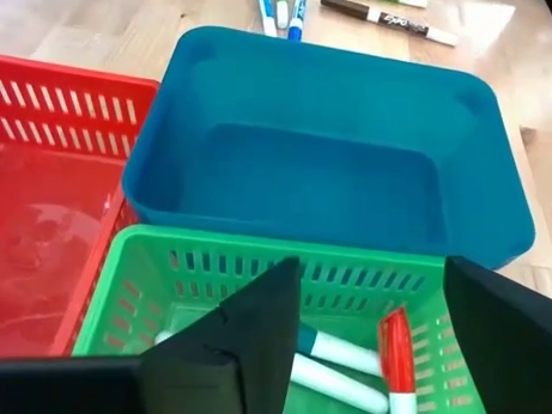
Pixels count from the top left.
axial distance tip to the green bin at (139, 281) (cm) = 4
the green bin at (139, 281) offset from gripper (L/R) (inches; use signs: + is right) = -4
